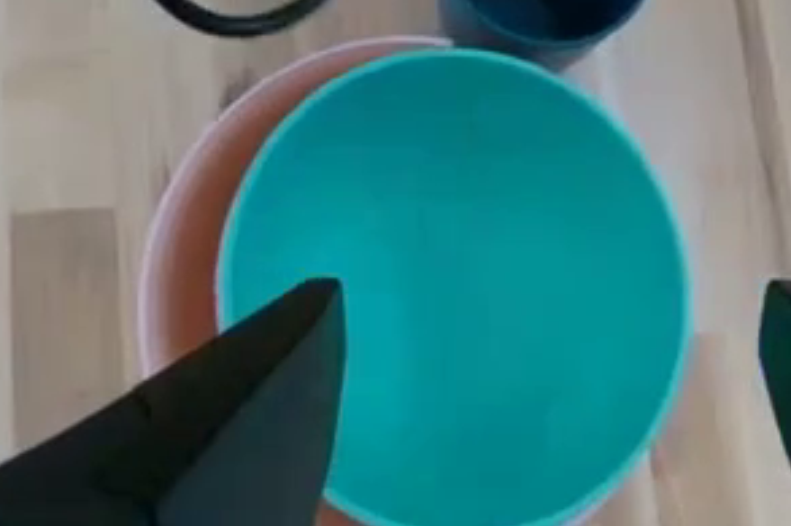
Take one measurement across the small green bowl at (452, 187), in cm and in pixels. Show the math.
True size: about 15.2 cm
Edge pixels: (338, 78), (590, 506)
Size in pixels = sqrt((590 - 338)^2 + (506 - 78)^2) = 497 px
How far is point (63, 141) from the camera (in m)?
0.38
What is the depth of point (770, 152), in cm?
41.8
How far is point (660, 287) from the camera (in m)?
0.29
